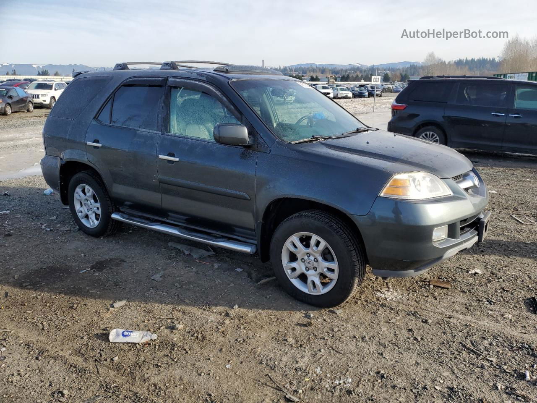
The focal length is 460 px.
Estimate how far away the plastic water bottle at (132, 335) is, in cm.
340.8
